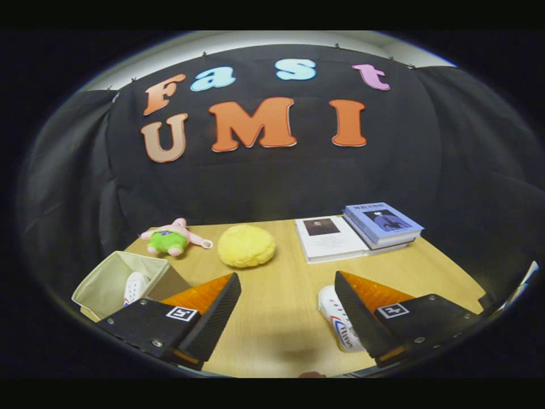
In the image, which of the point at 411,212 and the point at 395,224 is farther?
the point at 411,212

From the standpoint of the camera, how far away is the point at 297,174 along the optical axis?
2.731 feet

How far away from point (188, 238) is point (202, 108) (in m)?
0.667

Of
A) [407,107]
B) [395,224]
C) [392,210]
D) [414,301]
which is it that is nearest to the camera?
[414,301]

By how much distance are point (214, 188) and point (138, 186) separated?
0.503 metres

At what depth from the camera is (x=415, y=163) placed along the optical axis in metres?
0.763

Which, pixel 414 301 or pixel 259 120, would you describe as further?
pixel 259 120

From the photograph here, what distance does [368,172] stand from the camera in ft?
2.655

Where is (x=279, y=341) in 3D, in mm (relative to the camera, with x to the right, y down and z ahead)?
(6, 274, 241)

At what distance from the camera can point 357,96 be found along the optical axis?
667 mm

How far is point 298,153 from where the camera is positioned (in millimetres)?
796

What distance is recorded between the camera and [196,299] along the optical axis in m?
0.098

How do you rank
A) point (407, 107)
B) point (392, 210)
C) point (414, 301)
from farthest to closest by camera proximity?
point (407, 107) > point (392, 210) > point (414, 301)

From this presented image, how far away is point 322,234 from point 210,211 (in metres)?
0.598

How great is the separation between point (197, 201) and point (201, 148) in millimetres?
304

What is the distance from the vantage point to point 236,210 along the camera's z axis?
0.909 meters

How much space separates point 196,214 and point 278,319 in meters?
0.782

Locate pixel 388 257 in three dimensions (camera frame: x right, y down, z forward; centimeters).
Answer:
(31.4, 16.5, 41.8)

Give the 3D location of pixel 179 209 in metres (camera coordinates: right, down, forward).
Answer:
(-0.510, 0.025, 0.925)

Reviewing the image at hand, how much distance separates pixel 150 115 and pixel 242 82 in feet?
1.720

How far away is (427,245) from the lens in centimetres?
41.5

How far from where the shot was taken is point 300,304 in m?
0.329

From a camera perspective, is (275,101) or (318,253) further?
(275,101)
